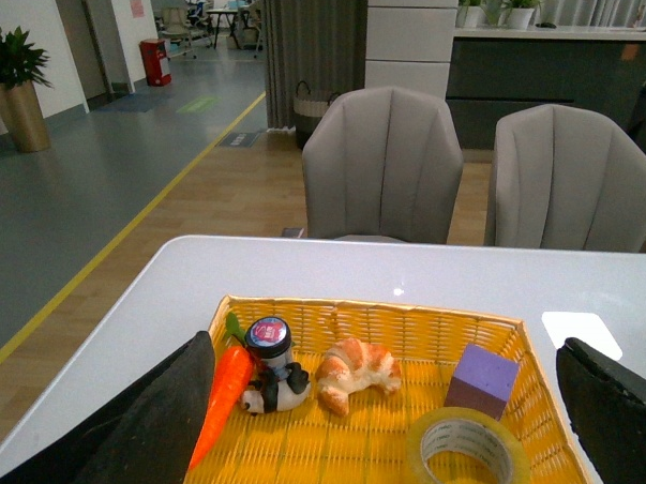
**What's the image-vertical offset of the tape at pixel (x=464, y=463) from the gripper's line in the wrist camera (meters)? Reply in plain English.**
Offset is 0.322 m down.

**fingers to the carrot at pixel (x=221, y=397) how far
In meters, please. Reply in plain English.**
0.374 m away.

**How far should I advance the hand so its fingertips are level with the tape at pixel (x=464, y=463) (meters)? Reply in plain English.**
0.190 m in the pointing direction.

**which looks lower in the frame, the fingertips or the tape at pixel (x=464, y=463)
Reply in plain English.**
The tape at pixel (x=464, y=463) is lower in the frame.

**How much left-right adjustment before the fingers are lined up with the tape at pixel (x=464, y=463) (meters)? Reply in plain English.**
Approximately 0.115 m to the right.

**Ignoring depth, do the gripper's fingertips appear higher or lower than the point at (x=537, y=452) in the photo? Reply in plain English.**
In the photo, the gripper's fingertips appear higher than the point at (x=537, y=452).

